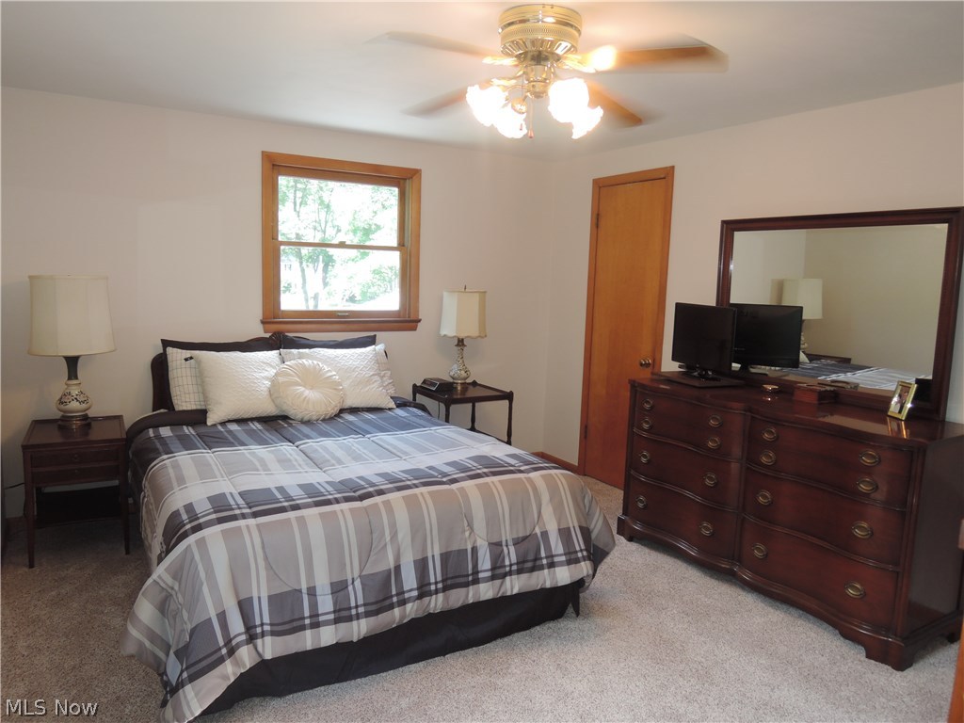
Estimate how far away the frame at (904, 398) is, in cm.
282.6
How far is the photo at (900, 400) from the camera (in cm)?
282.6
